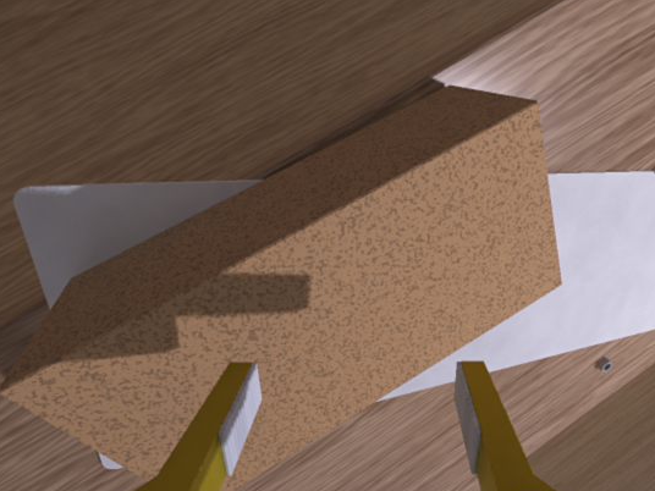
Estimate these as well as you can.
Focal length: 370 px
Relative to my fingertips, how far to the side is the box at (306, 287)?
Measured sideways from the fingers, the position of the box at (306, 287) is 2.5 centimeters to the left.
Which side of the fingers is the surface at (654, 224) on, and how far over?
The side-to-side move that centers the gripper on the surface at (654, 224) is 28.8 centimeters to the right.
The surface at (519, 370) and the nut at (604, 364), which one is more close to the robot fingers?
If you compare the surface at (519, 370) and the nut at (604, 364), the one nearest the gripper jaws is the surface at (519, 370).
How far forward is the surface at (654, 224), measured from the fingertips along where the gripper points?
In the gripper's forward direction, the gap from the tips to the surface at (654, 224) measures 25.1 centimeters.
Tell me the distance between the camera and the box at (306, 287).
The range from the camera to the box at (306, 287) is 16.5 centimeters.
